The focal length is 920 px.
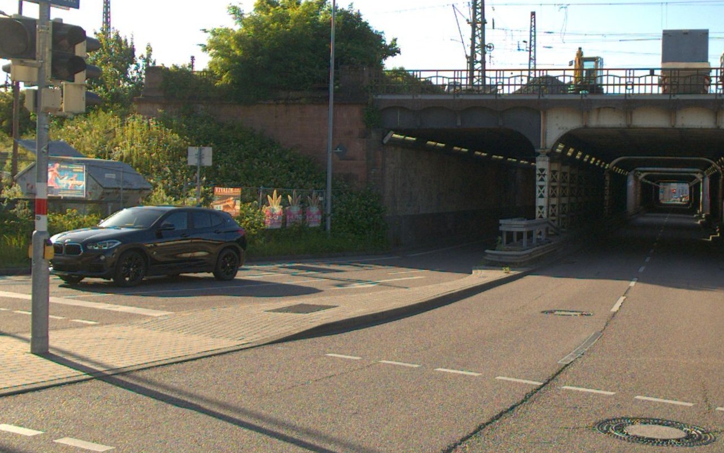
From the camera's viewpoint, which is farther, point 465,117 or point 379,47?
point 379,47

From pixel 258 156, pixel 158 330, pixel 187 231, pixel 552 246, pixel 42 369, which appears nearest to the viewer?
pixel 42 369

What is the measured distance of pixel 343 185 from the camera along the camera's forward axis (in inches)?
1369

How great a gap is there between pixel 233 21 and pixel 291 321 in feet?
84.7

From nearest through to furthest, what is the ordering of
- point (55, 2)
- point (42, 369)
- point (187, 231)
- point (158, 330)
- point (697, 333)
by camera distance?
point (42, 369)
point (55, 2)
point (158, 330)
point (697, 333)
point (187, 231)

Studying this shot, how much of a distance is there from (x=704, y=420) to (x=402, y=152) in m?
30.9

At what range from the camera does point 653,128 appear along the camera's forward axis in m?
32.8

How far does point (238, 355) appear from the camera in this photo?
983cm

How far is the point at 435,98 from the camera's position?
3442cm

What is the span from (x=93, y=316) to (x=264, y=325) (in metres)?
2.85

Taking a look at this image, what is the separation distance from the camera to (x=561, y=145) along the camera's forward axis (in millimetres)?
35682

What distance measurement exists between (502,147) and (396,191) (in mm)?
13515

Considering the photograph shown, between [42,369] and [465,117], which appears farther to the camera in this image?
[465,117]

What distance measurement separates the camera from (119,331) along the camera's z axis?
11.4 m

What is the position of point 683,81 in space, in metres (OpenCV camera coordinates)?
(11.92, -5.12, 33.04)

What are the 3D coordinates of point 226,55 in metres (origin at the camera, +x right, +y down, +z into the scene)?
(-5.50, -6.62, 37.88)

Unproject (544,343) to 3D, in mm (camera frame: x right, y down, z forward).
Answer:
(2182, 1339, 10890)

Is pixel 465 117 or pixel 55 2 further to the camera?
pixel 465 117

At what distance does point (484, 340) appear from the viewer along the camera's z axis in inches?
441

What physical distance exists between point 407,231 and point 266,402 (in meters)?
30.7

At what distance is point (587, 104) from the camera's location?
107 ft

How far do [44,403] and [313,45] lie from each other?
30.4m

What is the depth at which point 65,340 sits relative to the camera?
10556mm
